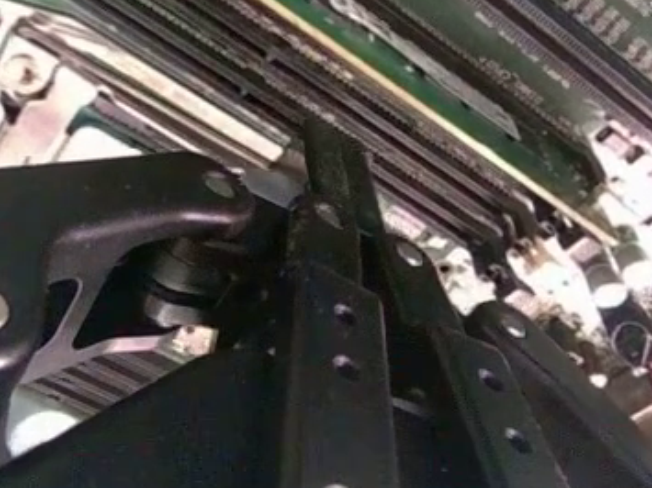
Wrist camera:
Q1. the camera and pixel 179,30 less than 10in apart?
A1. Yep

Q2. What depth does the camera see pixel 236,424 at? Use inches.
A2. 3.0

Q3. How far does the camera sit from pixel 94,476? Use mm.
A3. 64

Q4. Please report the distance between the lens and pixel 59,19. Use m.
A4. 0.152

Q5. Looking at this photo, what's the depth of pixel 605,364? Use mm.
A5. 214

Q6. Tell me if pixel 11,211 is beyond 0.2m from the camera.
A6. Nope

